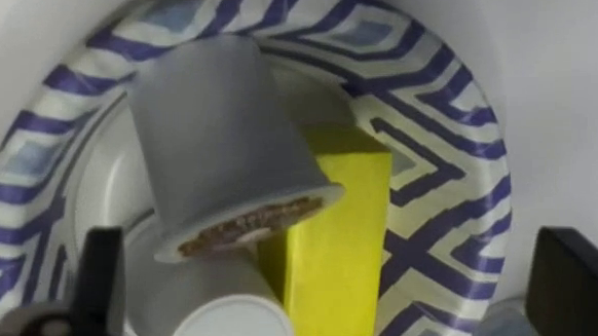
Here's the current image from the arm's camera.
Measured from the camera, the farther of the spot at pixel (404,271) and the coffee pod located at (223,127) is the spot at pixel (404,271).
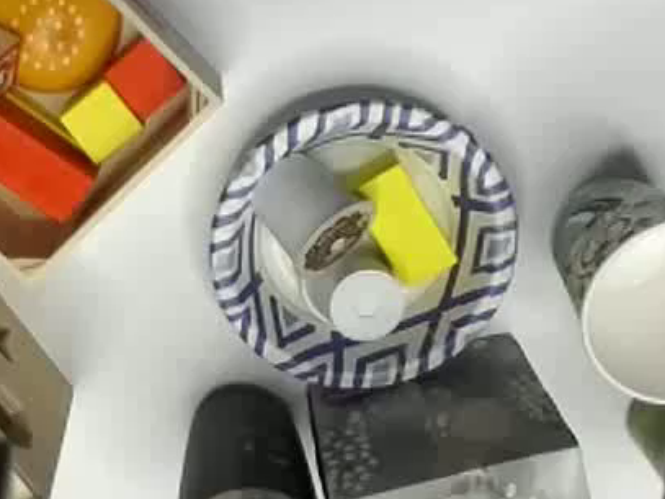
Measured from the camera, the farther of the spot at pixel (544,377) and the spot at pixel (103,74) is the spot at pixel (544,377).
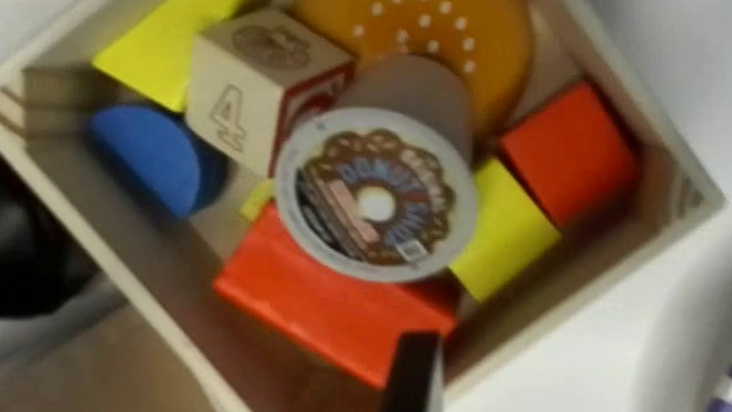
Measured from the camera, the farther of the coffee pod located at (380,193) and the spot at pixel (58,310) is the spot at pixel (58,310).
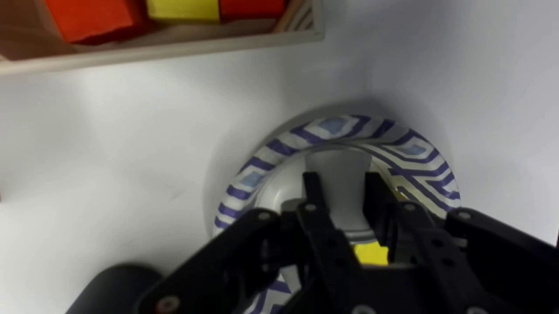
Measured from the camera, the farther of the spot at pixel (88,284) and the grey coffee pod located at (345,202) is the spot at pixel (88,284).
